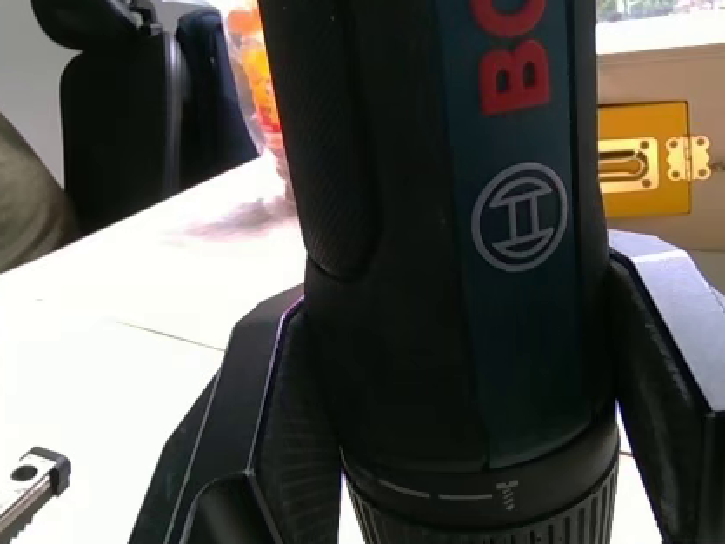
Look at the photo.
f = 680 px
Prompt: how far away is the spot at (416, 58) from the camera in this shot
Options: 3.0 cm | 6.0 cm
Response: 6.0 cm

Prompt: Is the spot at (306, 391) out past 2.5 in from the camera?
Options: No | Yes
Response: Yes

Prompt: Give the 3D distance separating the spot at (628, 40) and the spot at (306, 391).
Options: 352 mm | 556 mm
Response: 352 mm

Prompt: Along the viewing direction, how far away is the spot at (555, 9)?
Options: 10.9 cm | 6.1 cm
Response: 6.1 cm

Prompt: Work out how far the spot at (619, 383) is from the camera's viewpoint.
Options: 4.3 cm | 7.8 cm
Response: 7.8 cm

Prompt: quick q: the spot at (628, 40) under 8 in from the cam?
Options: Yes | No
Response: No

